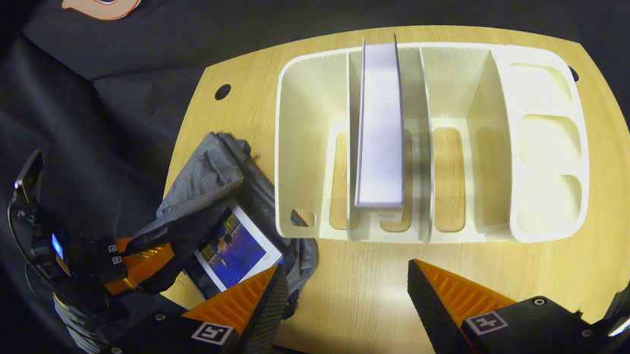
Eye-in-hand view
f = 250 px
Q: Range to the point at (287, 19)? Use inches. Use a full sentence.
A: The picture puts the point at (287, 19) at a depth of 17.3 inches.
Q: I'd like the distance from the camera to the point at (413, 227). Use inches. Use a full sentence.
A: In camera coordinates, the point at (413, 227) has a depth of 12.9 inches.
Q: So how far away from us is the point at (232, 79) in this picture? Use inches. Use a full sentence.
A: Along the camera's viewing axis, the point at (232, 79) is 23.9 inches out.
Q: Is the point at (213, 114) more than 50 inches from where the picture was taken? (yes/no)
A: No
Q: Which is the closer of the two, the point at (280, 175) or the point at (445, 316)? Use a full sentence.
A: Between the point at (445, 316) and the point at (280, 175), the nearer to the camera turns out to be the point at (445, 316).
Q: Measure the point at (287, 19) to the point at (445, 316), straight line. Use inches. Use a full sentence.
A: The distance separating the point at (287, 19) and the point at (445, 316) is roughly 23.9 inches.
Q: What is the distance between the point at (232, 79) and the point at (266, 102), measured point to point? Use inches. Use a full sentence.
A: A string stretched from the point at (232, 79) to the point at (266, 102) would measure 7.5 inches.
